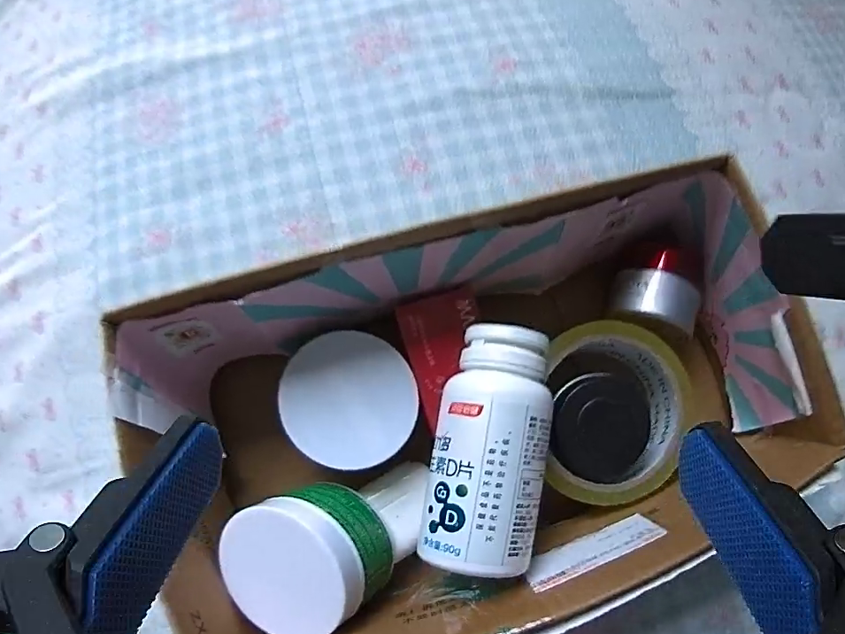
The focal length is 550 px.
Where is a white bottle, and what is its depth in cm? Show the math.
Pixel: (494, 420)
Endpoints: (434, 441), (545, 459)
Apparent size = √((545 - 434)² + (459 - 441)²) = 112 px
Real size ≈ 4.7 cm
Distance from the camera = focal length · real size / apparent size = 550 · 4.7 / 112 = 23.1 cm
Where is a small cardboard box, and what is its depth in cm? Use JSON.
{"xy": [430, 615], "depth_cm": 20.3}
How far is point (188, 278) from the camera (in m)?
0.309
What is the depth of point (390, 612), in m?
0.217
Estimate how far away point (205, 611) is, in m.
0.185
